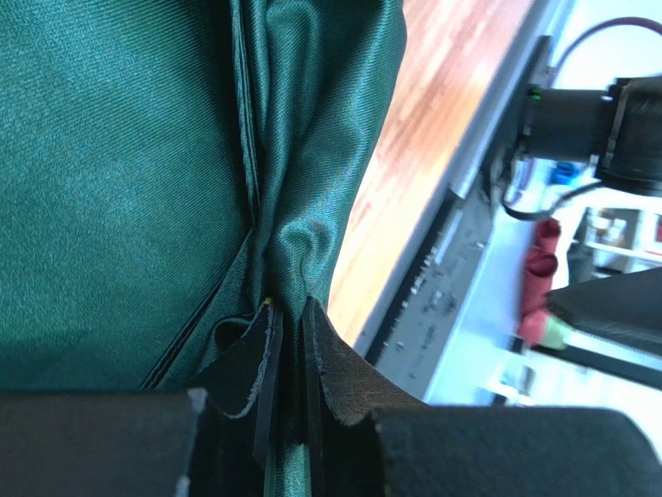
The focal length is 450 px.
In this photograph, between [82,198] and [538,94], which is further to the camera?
[538,94]

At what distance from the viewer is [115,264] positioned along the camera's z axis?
4.16 inches

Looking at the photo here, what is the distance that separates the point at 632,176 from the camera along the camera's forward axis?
1.225 ft

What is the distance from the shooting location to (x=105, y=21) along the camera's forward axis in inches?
3.60

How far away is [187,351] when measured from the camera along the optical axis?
131mm

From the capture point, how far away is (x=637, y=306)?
0.144 meters

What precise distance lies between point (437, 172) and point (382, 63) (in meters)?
0.149

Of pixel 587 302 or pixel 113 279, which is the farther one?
pixel 587 302

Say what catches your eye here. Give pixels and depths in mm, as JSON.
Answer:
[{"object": "cloth", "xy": [303, 208], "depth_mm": 136}]

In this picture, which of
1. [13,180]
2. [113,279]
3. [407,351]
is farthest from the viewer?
[407,351]

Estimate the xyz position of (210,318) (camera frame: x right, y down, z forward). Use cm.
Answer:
(-3.7, 2.2, 13.6)

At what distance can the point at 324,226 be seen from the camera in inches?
5.53

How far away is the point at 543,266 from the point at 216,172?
667 mm

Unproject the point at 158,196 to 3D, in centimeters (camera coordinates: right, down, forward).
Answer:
(-4.5, -1.4, 11.3)

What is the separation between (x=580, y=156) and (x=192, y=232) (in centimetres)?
38.3

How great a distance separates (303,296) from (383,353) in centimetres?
15.4

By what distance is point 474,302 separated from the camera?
0.445 m

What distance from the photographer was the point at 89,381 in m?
0.106
